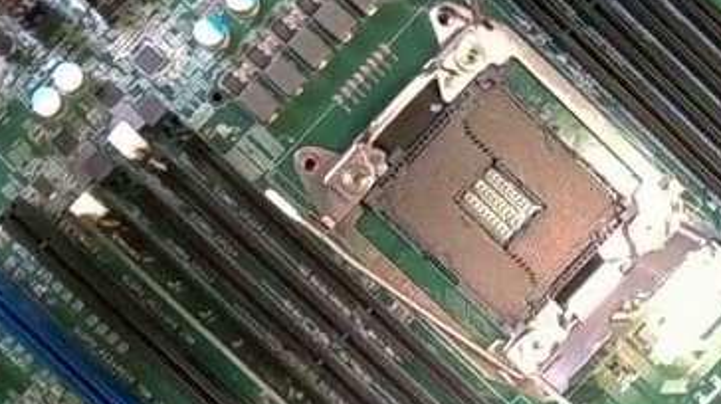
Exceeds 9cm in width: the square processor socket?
No.
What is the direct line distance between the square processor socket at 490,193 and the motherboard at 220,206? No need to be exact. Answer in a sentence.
It's about 8cm.
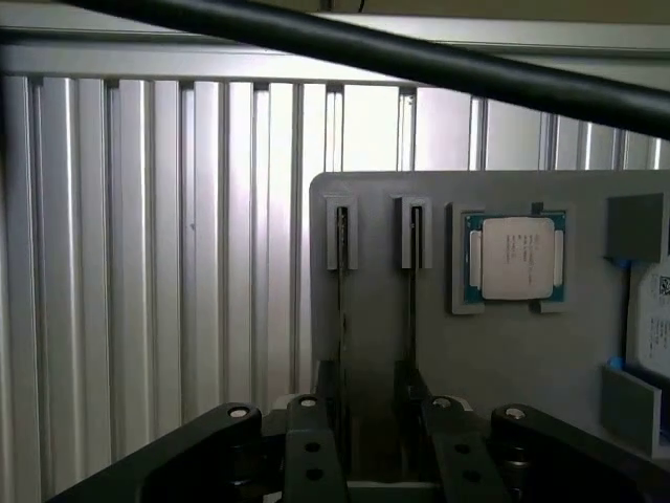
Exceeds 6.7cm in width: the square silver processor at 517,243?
No.
